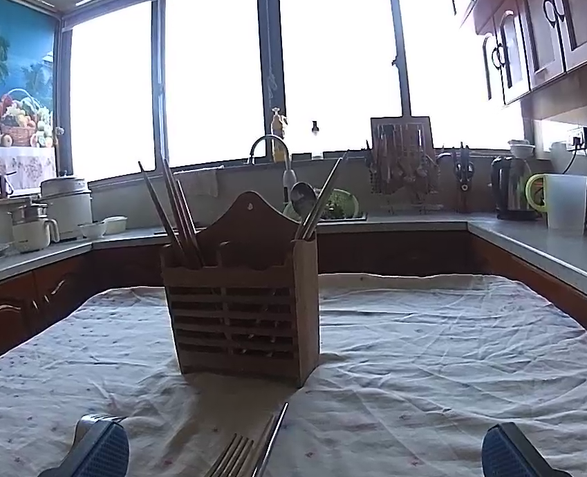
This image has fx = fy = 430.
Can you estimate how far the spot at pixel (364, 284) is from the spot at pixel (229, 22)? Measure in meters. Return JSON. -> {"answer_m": 2.022}
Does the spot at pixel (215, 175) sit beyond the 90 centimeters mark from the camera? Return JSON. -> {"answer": true}
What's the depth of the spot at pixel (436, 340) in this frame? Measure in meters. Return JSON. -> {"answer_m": 0.471}
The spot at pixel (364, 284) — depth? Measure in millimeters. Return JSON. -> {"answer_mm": 693}
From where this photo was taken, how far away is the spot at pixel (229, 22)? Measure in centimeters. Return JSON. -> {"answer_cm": 216.4}
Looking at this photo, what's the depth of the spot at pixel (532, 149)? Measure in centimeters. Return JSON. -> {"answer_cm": 183.7}
